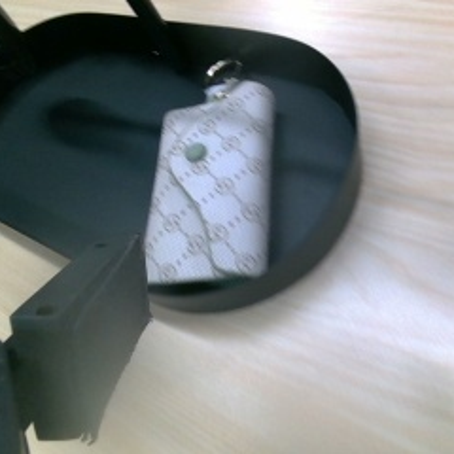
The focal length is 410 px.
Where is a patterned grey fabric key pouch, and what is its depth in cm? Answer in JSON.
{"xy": [210, 193], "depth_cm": 18.6}
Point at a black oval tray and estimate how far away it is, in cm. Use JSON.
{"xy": [331, 222], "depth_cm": 17.4}
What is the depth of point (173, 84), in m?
0.269
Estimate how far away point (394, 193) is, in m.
0.193
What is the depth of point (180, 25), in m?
0.248
